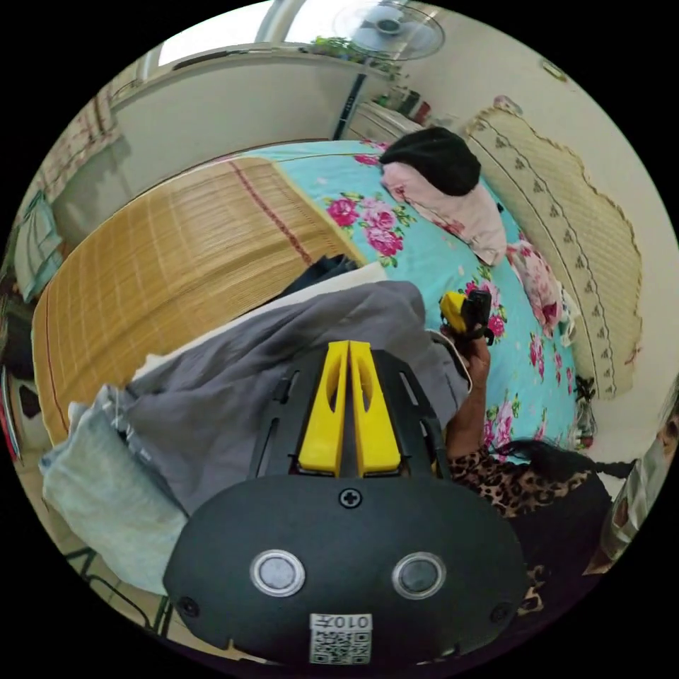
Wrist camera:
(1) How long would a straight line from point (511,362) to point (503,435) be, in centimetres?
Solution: ~24.6 centimetres
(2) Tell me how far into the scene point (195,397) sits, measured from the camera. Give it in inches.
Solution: ~6.5 inches
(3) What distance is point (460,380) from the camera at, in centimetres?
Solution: ~27.1 centimetres
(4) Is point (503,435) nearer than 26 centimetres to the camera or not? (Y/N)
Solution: N
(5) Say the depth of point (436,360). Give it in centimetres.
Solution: ~23.8 centimetres
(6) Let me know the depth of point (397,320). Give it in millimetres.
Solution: ~206 millimetres
